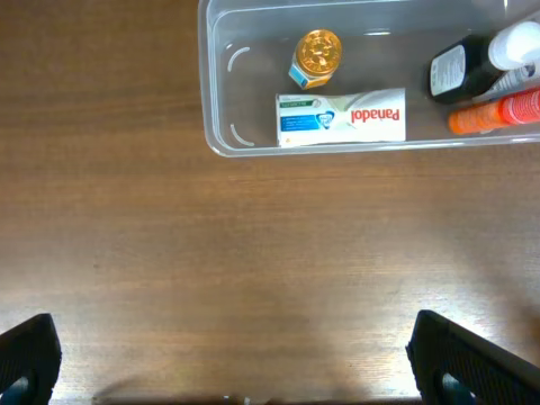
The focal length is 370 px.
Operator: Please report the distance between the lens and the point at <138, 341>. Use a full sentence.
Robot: Relative to the camera, the point at <138, 341> sits at a depth of 38.7 centimetres.
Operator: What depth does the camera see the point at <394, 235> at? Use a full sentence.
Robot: Measured from the camera, the point at <394, 235> is 40.0 centimetres away.
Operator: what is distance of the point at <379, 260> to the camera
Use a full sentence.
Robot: The distance between the lens and the point at <379, 260> is 40.1 centimetres.
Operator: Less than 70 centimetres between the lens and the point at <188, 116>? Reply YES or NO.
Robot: YES.
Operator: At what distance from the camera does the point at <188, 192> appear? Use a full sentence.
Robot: From the lens, the point at <188, 192> is about 38.1 centimetres away.
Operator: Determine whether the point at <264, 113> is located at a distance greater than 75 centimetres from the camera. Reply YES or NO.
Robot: NO.
